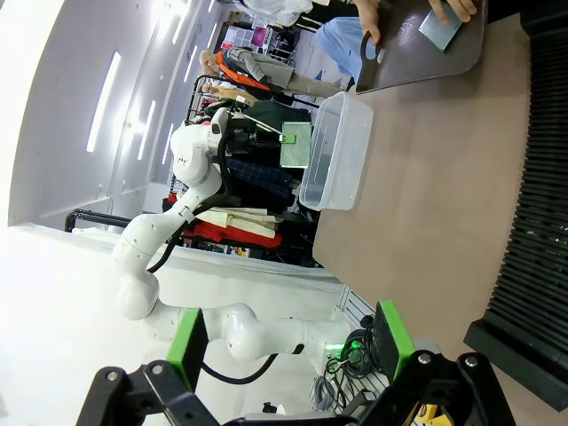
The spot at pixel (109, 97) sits 3.053 metres from the camera.
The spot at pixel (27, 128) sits 1.575 metres from the camera.
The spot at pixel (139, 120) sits 4.545 metres from the camera.
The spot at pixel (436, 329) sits 0.466 metres from the camera.
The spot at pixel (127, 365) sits 1.894 metres from the camera.
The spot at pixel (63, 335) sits 1.756 metres from the camera.
